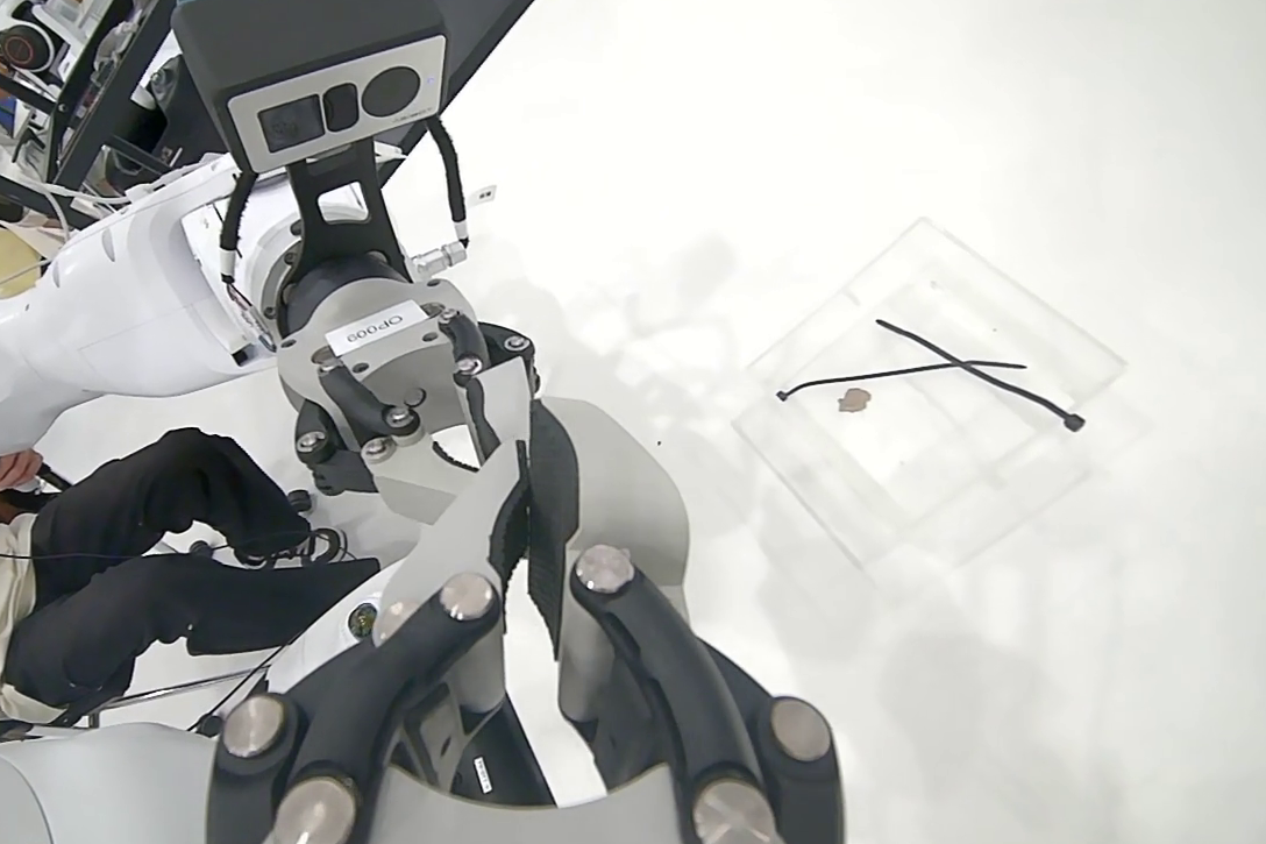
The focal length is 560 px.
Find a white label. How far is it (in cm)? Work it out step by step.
Location: (398, 317)
Edges: (329, 346), (420, 308)
Span in the image = sqrt((420 - 329)^2 + (346 - 308)^2) = 99 px
True span ≈ 3.4 cm
Distance from the camera = focal length * true span / span in the image = 560 * 3.4 / 99 = 19.2 cm
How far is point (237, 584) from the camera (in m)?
0.739
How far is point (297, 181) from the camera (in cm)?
19.7
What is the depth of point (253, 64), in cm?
13.2
